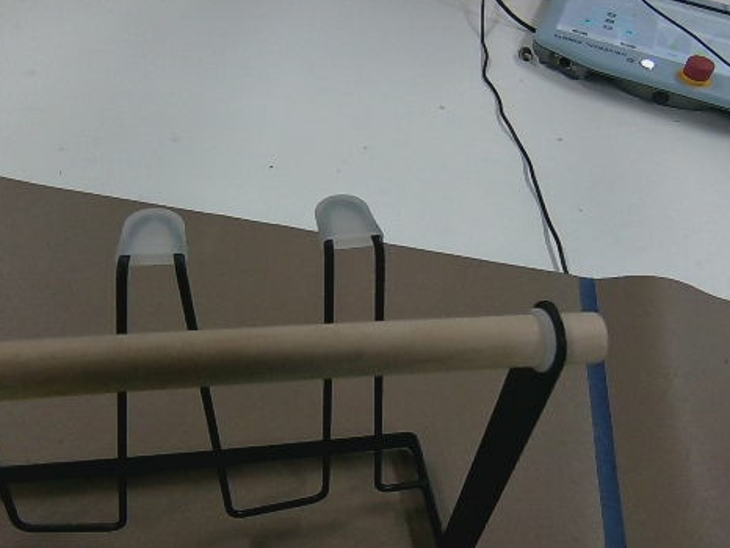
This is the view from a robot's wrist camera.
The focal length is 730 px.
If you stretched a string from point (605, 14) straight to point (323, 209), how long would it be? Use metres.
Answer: 0.735 m
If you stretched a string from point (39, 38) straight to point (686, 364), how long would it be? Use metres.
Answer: 0.691 m
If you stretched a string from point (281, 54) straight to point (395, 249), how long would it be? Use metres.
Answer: 0.414 m
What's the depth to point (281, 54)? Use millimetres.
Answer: 788 mm
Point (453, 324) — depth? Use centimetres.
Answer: 18.6 cm
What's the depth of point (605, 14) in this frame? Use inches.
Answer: 33.8 in
